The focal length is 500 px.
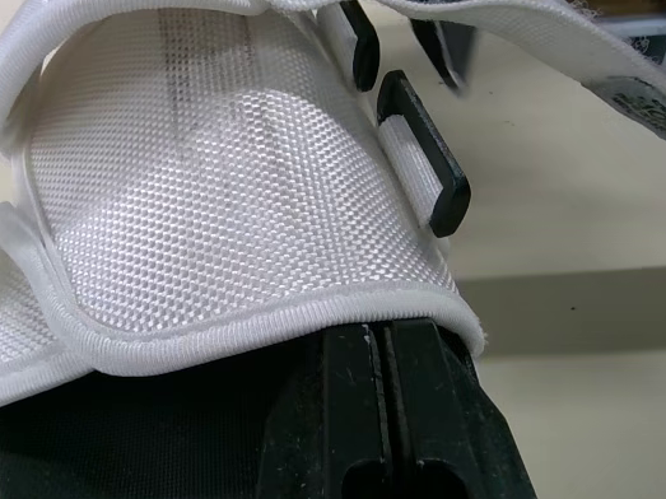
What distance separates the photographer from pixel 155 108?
99 mm

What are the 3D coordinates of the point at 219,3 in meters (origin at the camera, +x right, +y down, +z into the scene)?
(-0.021, -0.045, 0.092)

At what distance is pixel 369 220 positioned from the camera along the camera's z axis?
8.5 centimetres

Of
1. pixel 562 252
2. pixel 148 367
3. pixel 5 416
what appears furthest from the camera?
pixel 562 252

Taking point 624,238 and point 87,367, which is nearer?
point 87,367

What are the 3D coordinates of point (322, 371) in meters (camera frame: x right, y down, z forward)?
(-0.001, 0.016, 0.065)

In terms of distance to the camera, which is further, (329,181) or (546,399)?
(546,399)

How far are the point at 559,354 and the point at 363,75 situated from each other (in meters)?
0.088

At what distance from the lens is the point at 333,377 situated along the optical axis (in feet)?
0.210

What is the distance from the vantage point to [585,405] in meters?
0.123

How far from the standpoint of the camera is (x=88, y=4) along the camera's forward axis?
8.7 cm

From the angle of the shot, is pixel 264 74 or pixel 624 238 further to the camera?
pixel 624 238

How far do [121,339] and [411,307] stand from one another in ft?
0.153

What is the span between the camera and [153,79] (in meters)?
0.101

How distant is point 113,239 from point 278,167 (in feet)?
0.109

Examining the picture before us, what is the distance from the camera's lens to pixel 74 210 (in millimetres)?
96

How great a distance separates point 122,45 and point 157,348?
0.216 feet

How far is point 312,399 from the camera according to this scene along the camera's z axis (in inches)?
2.50

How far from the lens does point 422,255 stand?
0.086 m

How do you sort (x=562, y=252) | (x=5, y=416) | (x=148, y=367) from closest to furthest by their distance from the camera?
(x=148, y=367) < (x=5, y=416) < (x=562, y=252)

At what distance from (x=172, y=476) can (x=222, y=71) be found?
0.079 m

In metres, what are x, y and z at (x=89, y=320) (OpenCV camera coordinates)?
(-0.041, 0.012, 0.084)

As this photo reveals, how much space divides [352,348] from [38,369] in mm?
62
